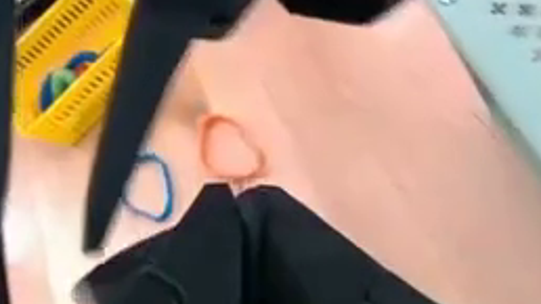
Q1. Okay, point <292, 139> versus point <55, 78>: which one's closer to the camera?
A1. point <292, 139>

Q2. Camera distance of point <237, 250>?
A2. 8 centimetres

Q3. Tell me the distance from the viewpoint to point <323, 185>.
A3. 48 centimetres

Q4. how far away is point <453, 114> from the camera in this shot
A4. 46 centimetres

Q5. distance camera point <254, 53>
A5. 56 centimetres

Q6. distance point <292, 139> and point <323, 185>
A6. 5 centimetres

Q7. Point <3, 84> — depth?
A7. 14 centimetres

